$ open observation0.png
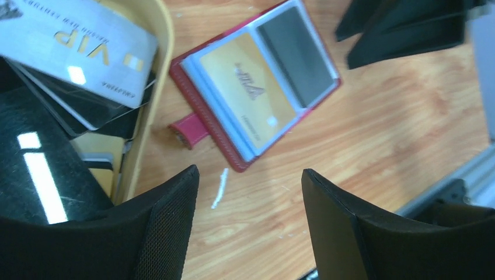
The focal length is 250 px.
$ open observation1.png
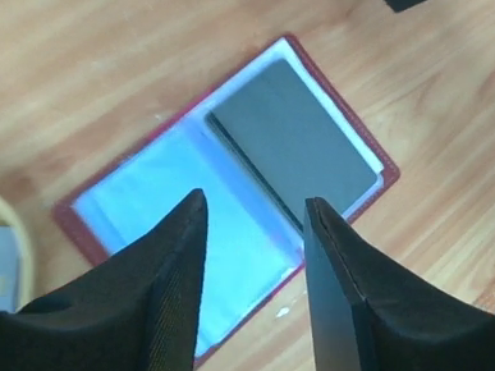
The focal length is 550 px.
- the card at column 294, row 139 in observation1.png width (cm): 5
